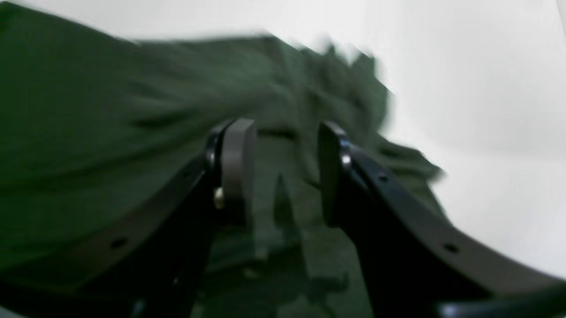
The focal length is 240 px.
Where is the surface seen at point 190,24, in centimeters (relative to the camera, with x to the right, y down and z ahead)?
(-9.0, -13.0, 23.3)

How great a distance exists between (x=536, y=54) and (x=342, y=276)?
0.333 metres

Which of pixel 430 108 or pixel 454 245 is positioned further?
pixel 430 108

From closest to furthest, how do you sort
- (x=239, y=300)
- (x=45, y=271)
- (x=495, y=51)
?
(x=45, y=271), (x=239, y=300), (x=495, y=51)

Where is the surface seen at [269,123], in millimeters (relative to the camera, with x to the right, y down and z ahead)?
(-13, -32, 221)

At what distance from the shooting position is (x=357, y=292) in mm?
220

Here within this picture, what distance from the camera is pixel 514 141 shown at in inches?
10.26

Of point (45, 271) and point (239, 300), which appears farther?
point (239, 300)

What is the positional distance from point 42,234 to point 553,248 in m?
0.500

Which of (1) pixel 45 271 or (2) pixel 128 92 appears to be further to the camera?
(2) pixel 128 92

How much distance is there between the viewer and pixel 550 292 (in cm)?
4.0

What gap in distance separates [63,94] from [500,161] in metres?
0.436

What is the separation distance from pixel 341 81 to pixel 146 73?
18.4cm

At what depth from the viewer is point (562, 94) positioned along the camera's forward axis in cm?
27.2

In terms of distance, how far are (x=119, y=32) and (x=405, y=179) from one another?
0.300 metres

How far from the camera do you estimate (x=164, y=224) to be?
6.1cm

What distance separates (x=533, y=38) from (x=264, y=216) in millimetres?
365

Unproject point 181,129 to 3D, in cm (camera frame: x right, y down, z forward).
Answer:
(-9.1, -2.6, 21.6)

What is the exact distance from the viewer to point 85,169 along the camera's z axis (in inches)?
8.25

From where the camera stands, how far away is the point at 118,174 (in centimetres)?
21.3

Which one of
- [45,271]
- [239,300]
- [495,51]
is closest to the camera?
[45,271]

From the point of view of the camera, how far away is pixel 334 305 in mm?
217

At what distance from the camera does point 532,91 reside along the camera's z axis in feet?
0.879
